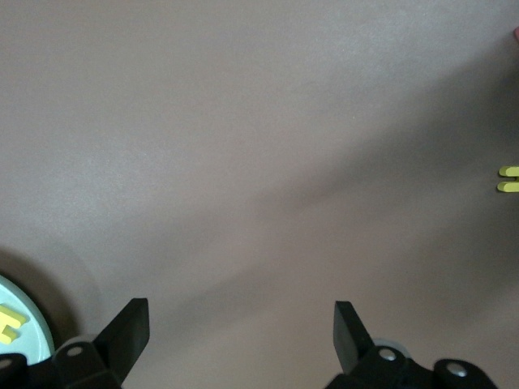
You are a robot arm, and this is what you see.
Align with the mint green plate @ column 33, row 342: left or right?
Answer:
left
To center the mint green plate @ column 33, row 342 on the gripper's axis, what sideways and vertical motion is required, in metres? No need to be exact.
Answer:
left: 0.22, then down: 0.10
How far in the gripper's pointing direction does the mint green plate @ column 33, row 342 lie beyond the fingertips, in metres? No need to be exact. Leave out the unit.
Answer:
0.14
